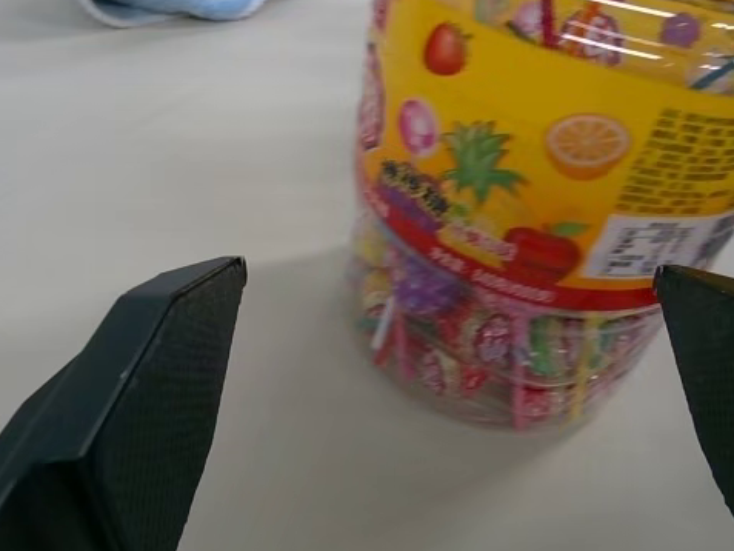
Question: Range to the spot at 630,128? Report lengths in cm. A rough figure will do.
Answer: 12

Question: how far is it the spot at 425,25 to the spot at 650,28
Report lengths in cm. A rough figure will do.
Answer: 5

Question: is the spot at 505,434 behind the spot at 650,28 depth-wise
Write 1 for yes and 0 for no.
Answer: 1

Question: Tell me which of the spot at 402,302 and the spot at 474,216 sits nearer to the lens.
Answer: spot at 474,216

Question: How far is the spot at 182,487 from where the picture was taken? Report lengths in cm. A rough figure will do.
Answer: 8

